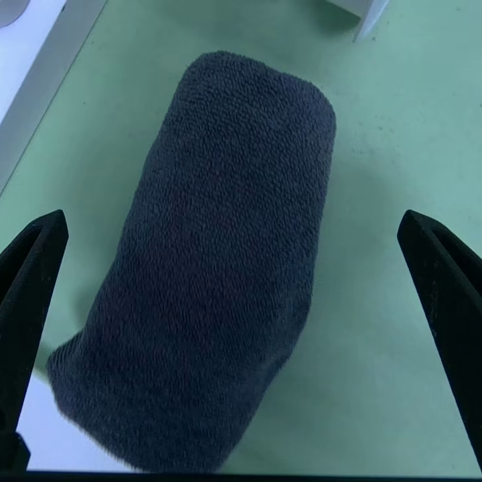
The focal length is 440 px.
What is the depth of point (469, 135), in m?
0.167
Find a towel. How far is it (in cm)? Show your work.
Position in the image: (217, 268)
Edge pixels: (123, 228), (307, 316)
Span in the image = sqrt((307 - 123)^2 + (316 - 228)^2) = 204 px
Physical span ≈ 6.4 cm
Distance from the camera = focal length * physical span / span in the image = 440 * 6.4 / 204 = 13.8 cm
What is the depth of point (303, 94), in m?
0.124
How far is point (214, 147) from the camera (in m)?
0.125
